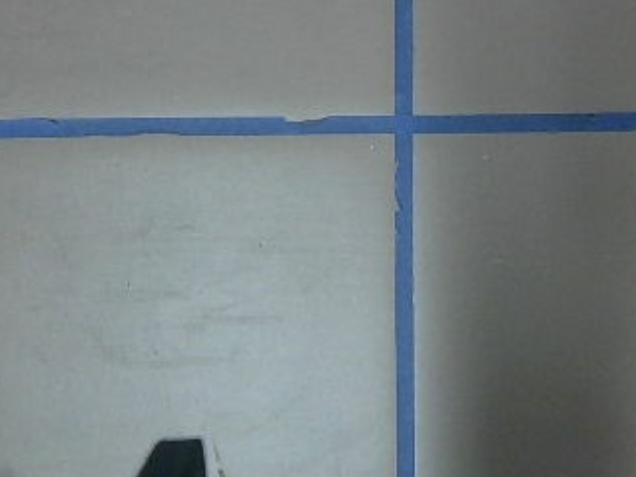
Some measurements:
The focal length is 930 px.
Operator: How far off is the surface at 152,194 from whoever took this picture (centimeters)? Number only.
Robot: 51.5
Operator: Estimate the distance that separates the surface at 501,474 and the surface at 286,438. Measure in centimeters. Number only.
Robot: 12.0
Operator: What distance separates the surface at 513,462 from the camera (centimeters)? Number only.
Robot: 50.3
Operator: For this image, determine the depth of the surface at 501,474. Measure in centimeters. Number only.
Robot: 50.5
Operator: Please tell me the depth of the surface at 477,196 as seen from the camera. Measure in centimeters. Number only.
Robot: 49.3
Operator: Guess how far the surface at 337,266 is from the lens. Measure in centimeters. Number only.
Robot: 50.6
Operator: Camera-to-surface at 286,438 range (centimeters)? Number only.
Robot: 51.9
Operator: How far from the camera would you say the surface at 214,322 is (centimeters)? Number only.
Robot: 51.8
